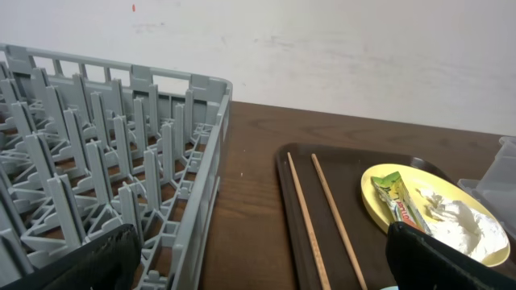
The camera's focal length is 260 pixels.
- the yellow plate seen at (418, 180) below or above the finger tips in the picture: above
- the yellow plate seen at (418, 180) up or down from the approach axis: down
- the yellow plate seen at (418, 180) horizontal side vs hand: right
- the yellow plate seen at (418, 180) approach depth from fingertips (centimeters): 29
